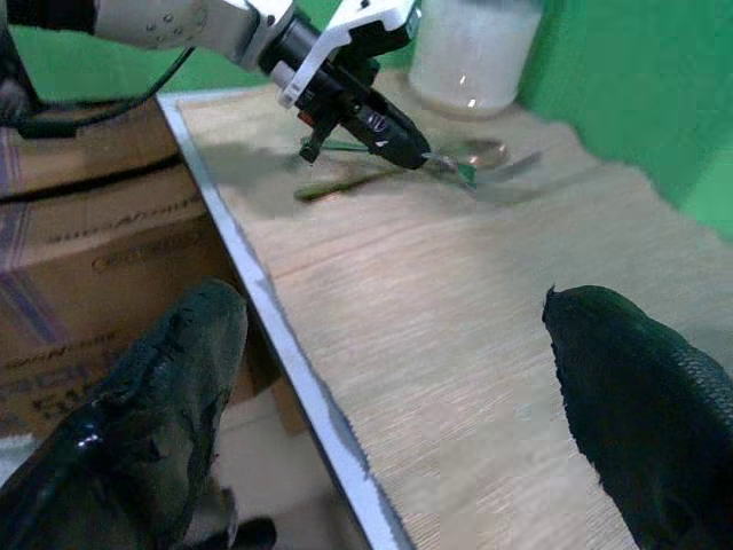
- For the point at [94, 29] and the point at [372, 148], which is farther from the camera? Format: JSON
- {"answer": "point at [372, 148]"}
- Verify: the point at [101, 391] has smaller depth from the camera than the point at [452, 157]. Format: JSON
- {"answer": true}
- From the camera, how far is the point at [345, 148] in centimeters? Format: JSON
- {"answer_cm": 39.3}
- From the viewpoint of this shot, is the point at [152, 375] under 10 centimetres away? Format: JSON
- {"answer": true}
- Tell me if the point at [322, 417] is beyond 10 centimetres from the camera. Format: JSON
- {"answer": true}
